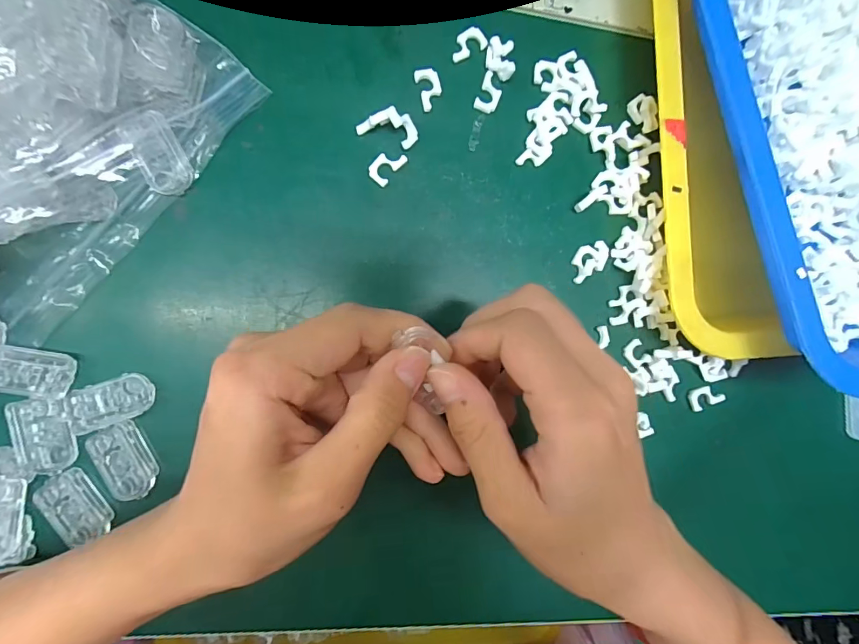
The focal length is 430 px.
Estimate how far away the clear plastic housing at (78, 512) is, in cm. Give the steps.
Endpoints: (50, 477), (98, 537)
Actual span ≈ 3.6 cm
Span in the image = √((98 - 50)² + (537 - 477)²) = 77 px
Depth = focal length · actual span / span in the image = 430 · 3.6 / 77 = 20.1 cm
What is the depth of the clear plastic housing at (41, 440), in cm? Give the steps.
Endpoints: (33, 399), (50, 474)
Actual span ≈ 3.6 cm
Span in the image = √((50 - 33)² + (474 - 399)²) = 77 px
Depth = focal length · actual span / span in the image = 430 · 3.6 / 77 = 20.1 cm
